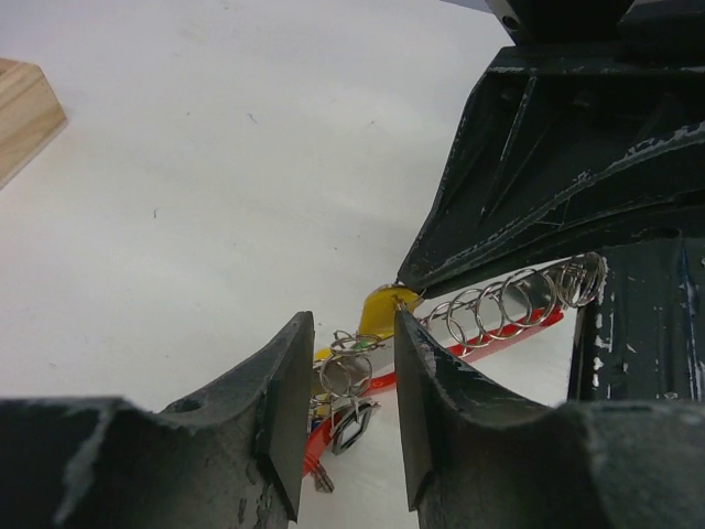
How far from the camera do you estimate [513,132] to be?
0.131 m

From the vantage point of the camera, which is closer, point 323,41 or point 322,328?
point 322,328

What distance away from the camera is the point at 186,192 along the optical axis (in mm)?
331

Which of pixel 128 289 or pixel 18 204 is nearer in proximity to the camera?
pixel 128 289

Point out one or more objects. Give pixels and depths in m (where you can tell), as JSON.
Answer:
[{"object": "red strip", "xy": [485, 336]}, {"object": "yellow tag", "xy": [386, 306], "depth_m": 0.164}, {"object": "green tag", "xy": [361, 345], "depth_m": 0.174}, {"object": "silver keyring", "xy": [346, 373]}]

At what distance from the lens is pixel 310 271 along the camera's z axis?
295 mm

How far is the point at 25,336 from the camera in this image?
0.817ft

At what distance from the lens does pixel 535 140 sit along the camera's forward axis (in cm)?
13.3

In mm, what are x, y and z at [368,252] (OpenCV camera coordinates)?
(7, -8, 309)

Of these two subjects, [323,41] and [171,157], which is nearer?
[171,157]

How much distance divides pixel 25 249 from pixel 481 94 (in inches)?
12.01

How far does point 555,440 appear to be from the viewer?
3.5 cm

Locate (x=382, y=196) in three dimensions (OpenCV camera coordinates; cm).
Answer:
(1.9, -5.4, 34.6)

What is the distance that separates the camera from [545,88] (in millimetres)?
127

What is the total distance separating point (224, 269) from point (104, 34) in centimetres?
36.3

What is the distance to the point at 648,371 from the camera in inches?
10.48

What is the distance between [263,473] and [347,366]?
0.354 feet

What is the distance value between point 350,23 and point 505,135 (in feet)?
1.527
